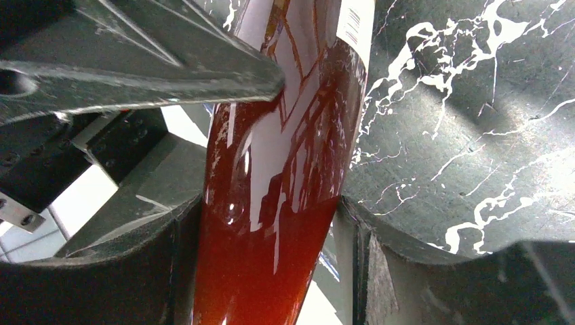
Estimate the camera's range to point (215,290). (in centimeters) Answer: Point (215,290) sits about 12.0 cm away.
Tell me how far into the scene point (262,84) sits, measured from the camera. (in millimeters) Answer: Looks like 104 mm.
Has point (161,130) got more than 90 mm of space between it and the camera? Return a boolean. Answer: True
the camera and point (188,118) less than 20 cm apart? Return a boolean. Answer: False
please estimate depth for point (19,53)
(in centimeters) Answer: Its depth is about 8.4 cm.
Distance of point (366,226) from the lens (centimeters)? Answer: 9.7 cm from the camera.
